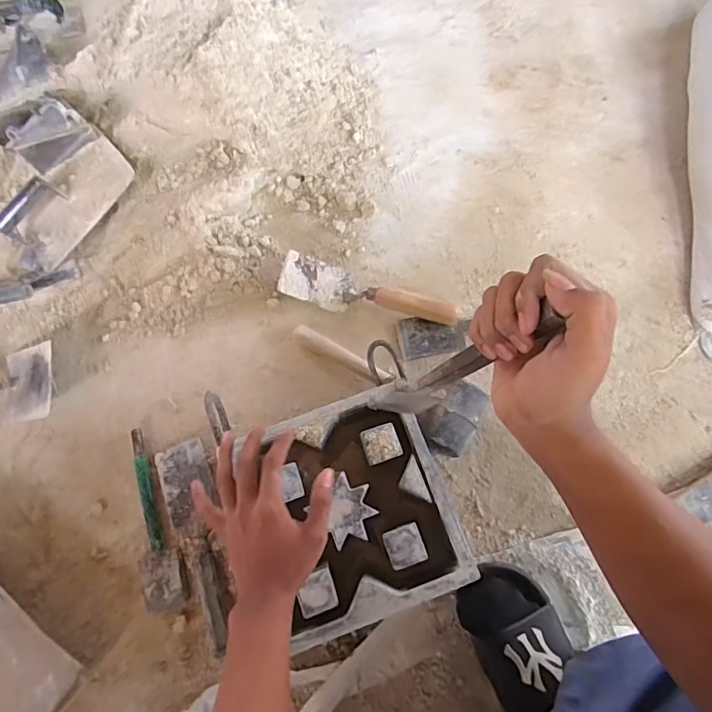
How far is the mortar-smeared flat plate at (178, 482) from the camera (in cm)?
66.2
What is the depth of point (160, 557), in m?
0.640
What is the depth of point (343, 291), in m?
0.698
